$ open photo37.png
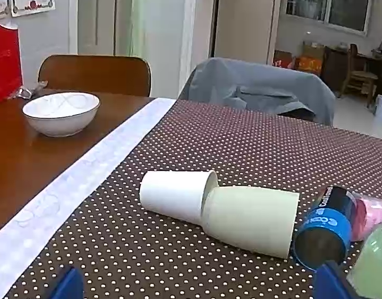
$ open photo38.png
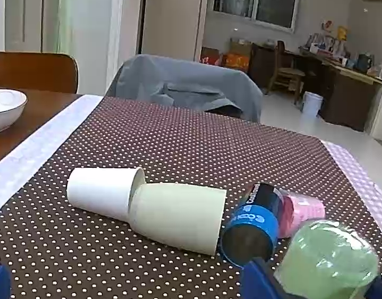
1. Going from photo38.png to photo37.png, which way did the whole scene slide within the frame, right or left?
right
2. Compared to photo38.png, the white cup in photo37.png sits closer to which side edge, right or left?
right
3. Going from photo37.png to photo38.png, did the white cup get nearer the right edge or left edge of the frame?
left edge
